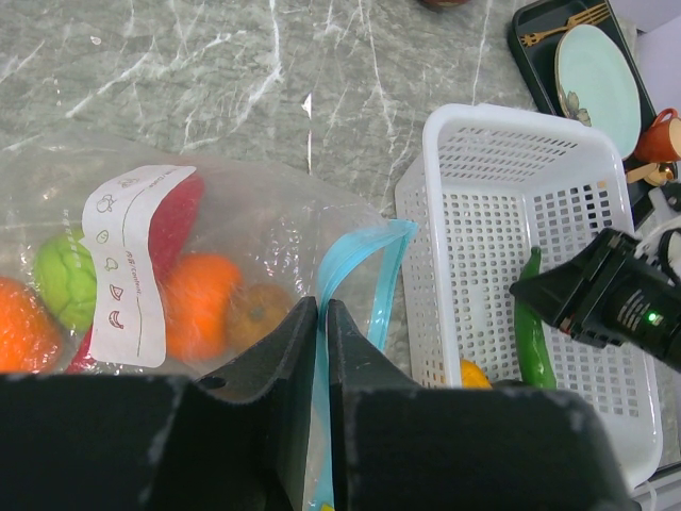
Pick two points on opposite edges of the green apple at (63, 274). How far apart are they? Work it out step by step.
True span ≈ 5.8 cm
Endpoints: (56, 235), (75, 331)
Span in the image = sqrt((75 - 56)^2 + (331 - 235)^2) = 98 px
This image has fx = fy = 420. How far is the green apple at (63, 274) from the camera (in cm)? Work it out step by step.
Depth = focal length * true span / span in the image = 420 * 5.8 / 98 = 24.9 cm
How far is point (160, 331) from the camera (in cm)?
22.1
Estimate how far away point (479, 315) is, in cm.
45.2
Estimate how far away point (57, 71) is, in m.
0.305
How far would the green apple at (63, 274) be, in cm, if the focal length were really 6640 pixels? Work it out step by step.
Depth = focal length * true span / span in the image = 6640 * 5.8 / 98 = 393.0 cm
